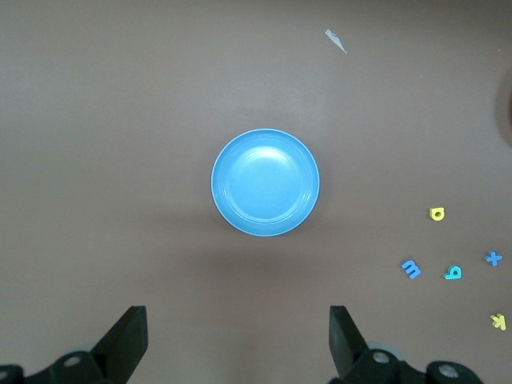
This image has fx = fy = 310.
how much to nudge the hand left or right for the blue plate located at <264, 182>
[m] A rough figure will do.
right: 0.02 metres
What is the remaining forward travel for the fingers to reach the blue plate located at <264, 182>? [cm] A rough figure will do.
around 42 centimetres
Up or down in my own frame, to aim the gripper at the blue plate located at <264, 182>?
up
